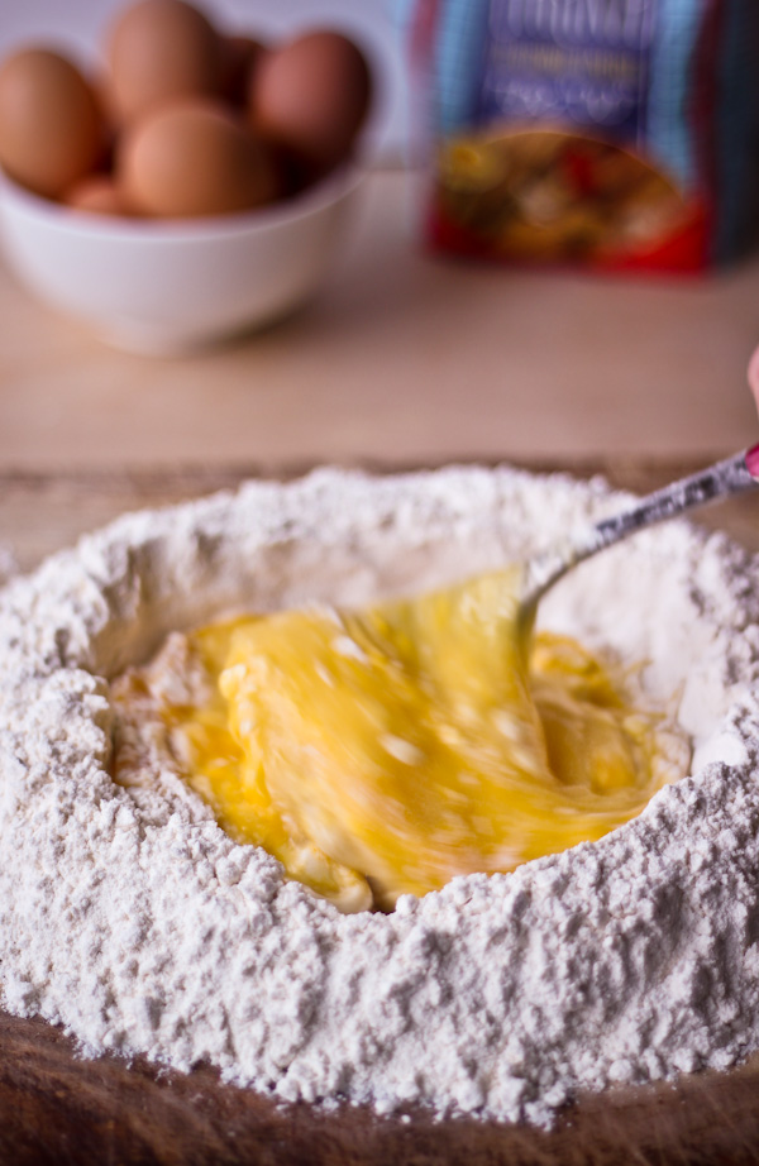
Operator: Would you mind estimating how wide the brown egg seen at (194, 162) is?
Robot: 1.5 inches.
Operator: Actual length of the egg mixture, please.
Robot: 5.3 inches.
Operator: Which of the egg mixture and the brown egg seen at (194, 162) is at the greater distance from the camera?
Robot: The brown egg.
